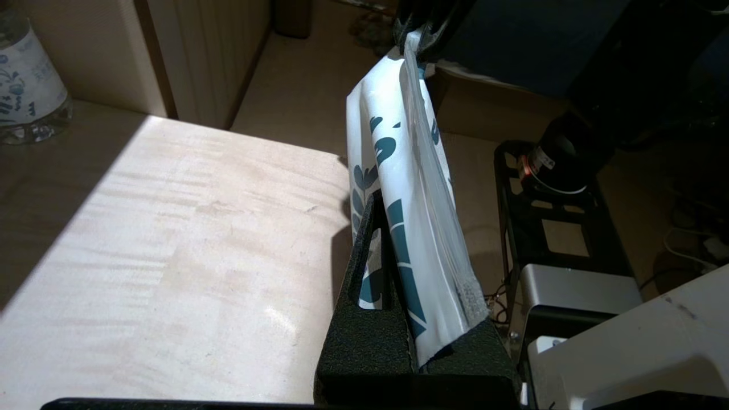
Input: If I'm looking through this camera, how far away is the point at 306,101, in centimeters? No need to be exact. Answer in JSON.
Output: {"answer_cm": 169}
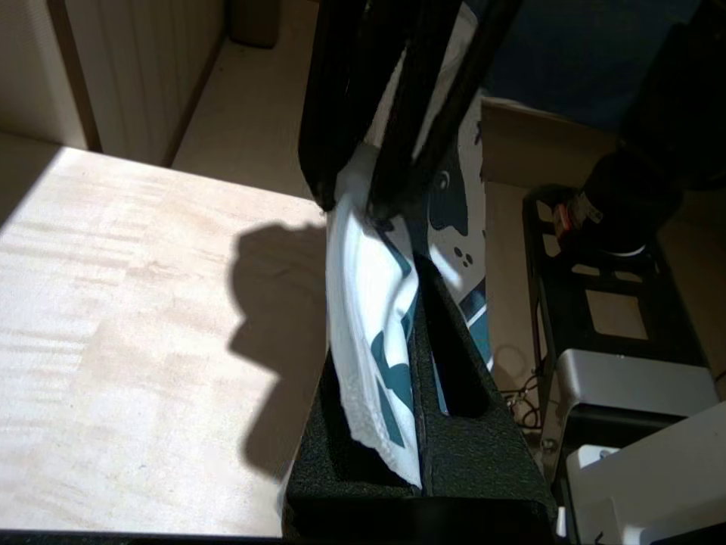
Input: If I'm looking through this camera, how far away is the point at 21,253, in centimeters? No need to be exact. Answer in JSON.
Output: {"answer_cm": 28}
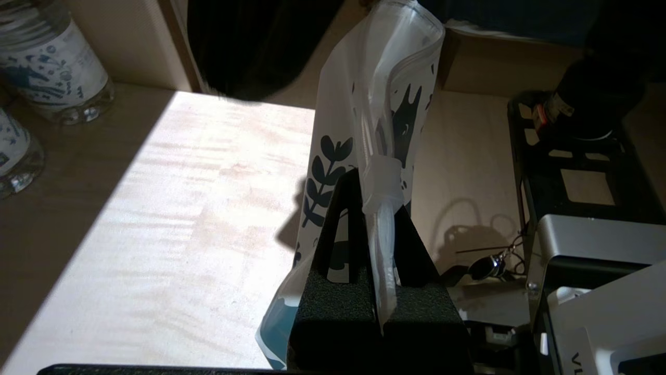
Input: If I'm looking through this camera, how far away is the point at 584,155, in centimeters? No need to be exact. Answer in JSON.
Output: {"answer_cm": 44}
